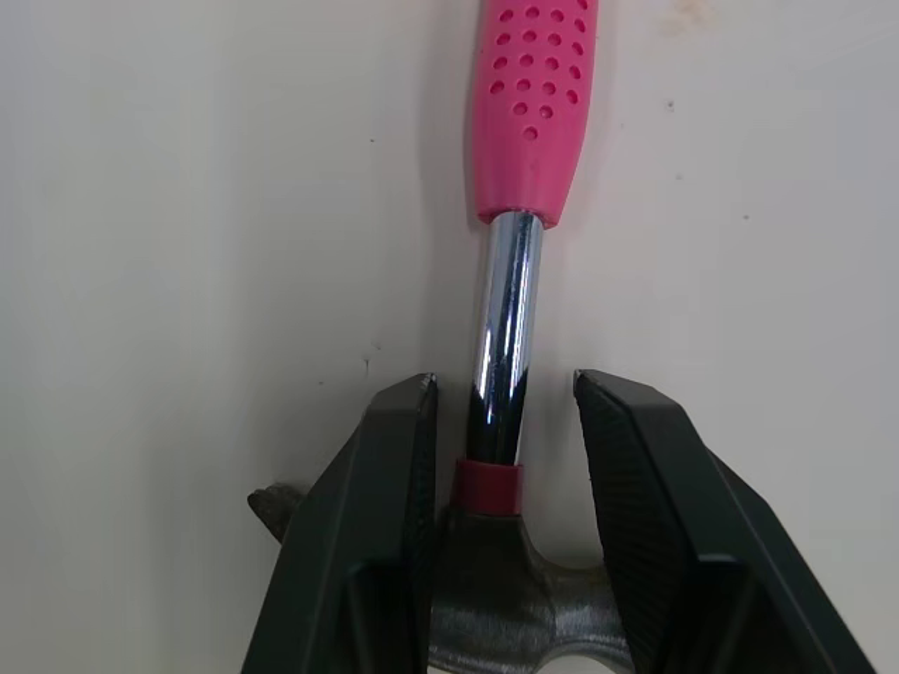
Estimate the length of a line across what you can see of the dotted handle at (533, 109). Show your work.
Physical size: about 2.0 cm
Opposite edges: (474, 104), (586, 114)
Size in the image = sqrt((586 - 474)^2 + (114 - 104)^2) = 112 px
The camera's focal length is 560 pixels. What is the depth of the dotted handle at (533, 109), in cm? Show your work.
Distance = focal length * physical size / size in the image = 560 * 2.0 / 112 = 10.0 cm
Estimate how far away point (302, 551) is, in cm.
5.9
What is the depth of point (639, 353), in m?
0.099
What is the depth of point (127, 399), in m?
0.096
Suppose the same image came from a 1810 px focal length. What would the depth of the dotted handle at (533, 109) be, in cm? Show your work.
Distance = focal length * physical size / size in the image = 1810 * 2.0 / 112 = 32.3 cm
